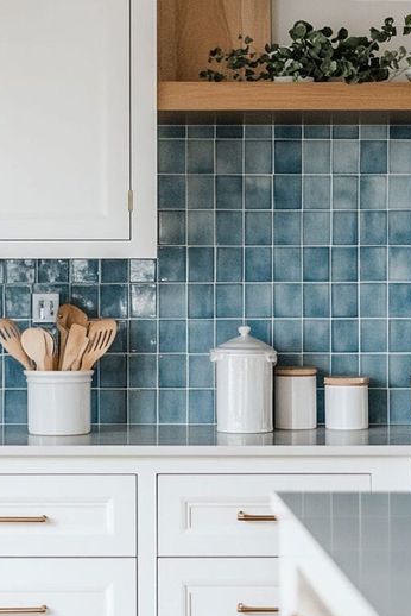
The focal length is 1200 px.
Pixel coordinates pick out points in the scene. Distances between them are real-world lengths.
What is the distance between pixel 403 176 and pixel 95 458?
4.04 feet

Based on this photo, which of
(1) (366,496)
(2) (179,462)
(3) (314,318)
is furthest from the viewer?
(3) (314,318)

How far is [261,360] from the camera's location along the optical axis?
317 cm

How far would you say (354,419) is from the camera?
127 inches

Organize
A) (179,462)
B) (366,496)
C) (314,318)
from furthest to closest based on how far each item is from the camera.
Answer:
(314,318), (179,462), (366,496)

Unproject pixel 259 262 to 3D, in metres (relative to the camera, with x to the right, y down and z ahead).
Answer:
(0.15, -0.13, 3.43)

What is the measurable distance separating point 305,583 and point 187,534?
132 cm

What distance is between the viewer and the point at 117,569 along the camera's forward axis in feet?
9.55

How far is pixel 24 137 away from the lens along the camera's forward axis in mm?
3060

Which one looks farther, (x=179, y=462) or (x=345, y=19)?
(x=345, y=19)

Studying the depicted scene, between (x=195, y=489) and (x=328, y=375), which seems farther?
(x=328, y=375)

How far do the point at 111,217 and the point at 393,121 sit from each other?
88 cm

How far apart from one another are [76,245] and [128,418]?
59cm

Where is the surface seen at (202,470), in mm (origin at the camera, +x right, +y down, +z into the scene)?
(-7, 392, 2918)

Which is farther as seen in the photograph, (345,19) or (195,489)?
(345,19)

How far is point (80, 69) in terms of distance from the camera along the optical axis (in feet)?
10.0

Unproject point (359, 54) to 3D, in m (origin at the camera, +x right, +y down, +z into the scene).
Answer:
(0.40, -0.66, 3.13)

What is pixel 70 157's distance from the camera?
3064mm

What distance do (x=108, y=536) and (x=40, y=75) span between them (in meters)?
1.17

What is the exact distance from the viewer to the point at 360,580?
133 cm

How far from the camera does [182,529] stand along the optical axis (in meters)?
2.91

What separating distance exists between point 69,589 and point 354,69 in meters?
1.48

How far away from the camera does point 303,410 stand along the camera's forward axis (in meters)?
3.26
